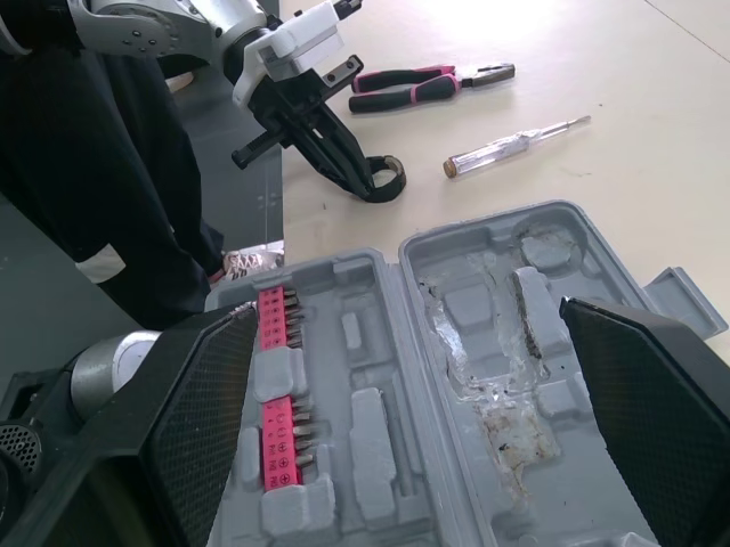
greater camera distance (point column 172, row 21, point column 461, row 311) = point column 172, row 21
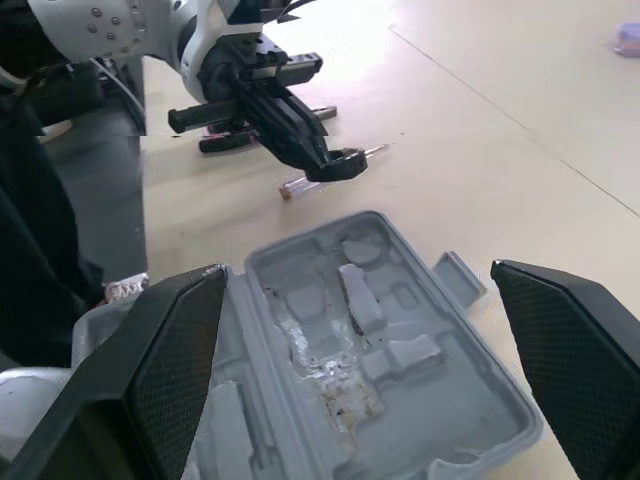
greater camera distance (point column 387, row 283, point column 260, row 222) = point column 260, row 222
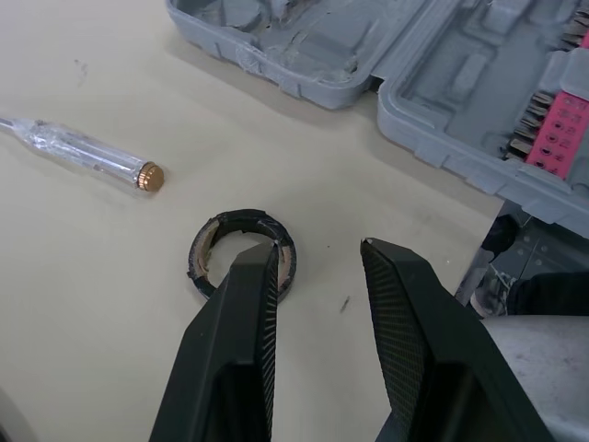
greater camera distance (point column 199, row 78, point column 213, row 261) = point column 199, row 78
